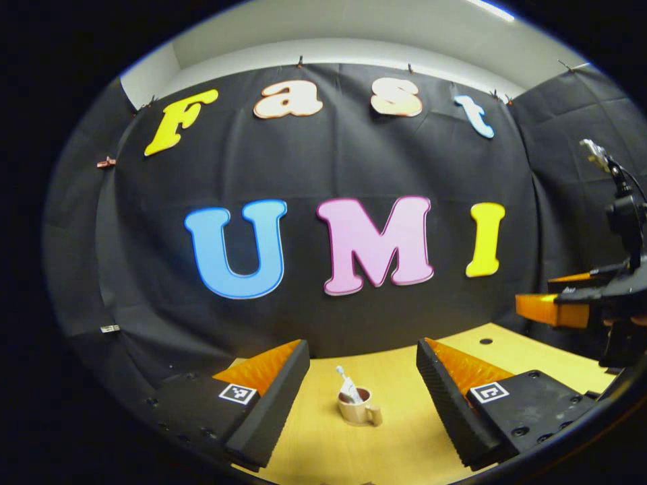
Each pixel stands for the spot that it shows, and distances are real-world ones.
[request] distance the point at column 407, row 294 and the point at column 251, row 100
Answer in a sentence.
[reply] As the crow flies, the point at column 407, row 294 to the point at column 251, row 100 is 98.7 centimeters.
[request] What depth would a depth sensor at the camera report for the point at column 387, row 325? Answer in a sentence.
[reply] The point at column 387, row 325 is at a depth of 65.5 centimeters.
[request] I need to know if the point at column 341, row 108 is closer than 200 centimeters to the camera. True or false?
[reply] True
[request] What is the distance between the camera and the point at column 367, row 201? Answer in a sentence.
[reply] In camera coordinates, the point at column 367, row 201 has a depth of 62.7 centimeters.
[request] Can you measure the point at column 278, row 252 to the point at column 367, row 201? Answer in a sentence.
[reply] Taking depth into account, the point at column 278, row 252 and the point at column 367, row 201 are 31.3 centimeters apart.
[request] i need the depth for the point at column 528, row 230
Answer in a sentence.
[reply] The point at column 528, row 230 has a depth from the camera of 61.4 centimeters.
